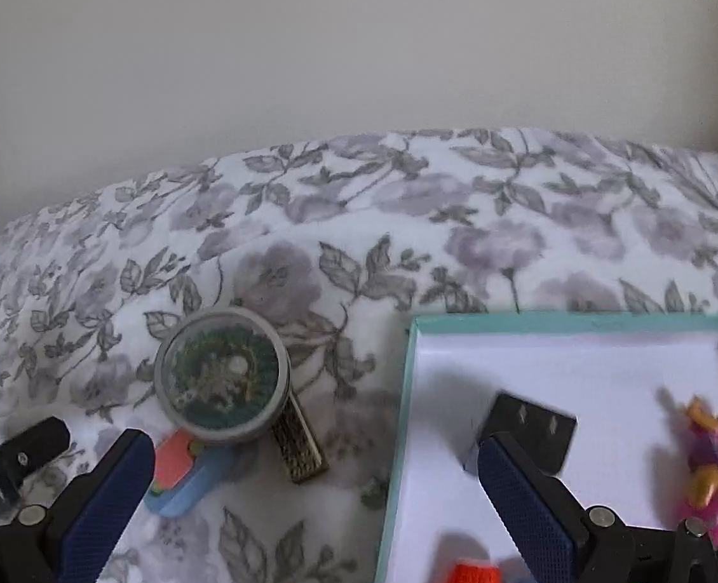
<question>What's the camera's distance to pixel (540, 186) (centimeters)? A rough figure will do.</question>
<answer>29</answer>
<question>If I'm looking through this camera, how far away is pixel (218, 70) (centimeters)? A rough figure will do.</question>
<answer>35</answer>
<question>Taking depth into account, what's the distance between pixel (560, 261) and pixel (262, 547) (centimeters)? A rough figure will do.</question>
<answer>25</answer>
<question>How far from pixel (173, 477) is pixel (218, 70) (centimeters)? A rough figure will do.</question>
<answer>38</answer>
